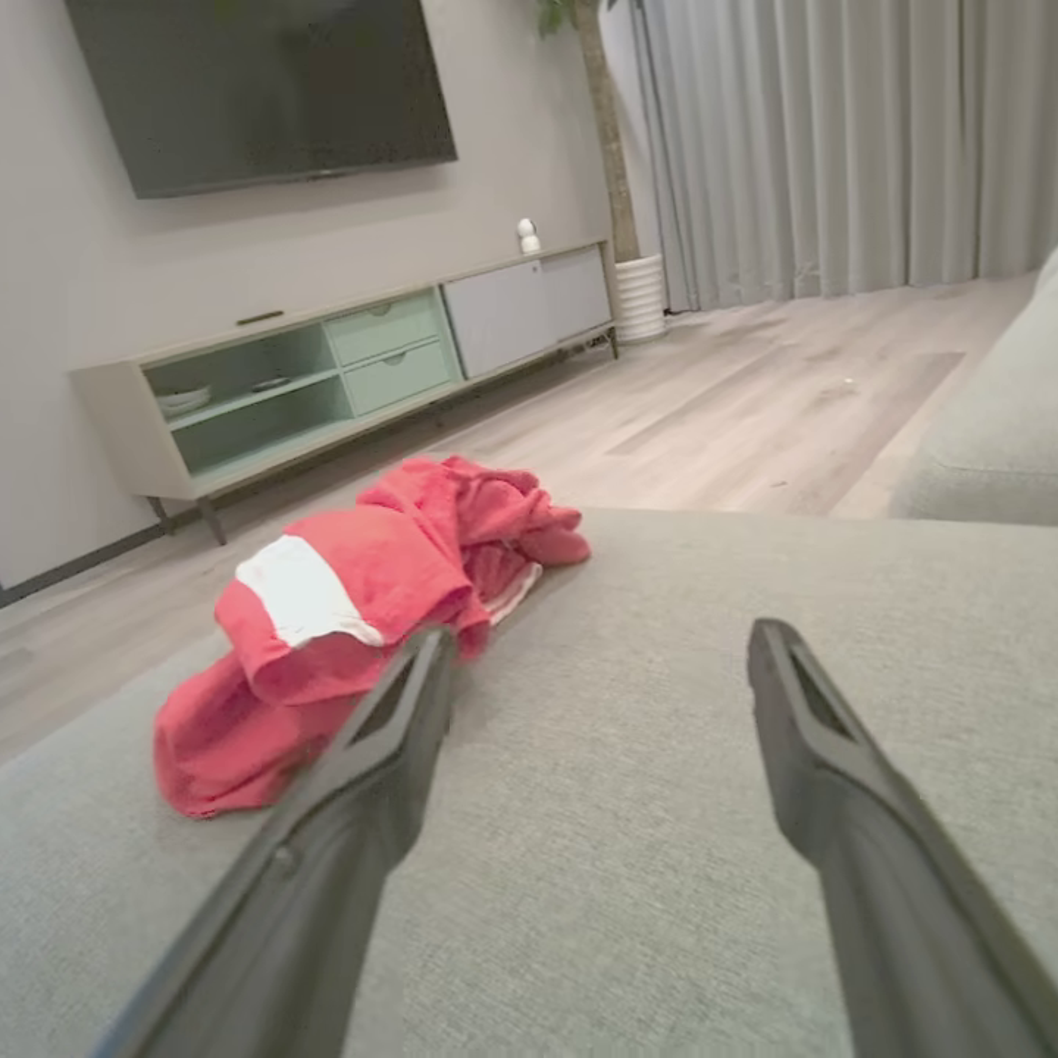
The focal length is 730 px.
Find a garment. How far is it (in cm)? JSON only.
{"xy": [397, 563], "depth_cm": 33.5}
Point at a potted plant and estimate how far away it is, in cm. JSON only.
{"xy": [639, 269], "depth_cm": 329.3}
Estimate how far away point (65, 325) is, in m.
1.877
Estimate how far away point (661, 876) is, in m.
0.228
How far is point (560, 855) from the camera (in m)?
0.246
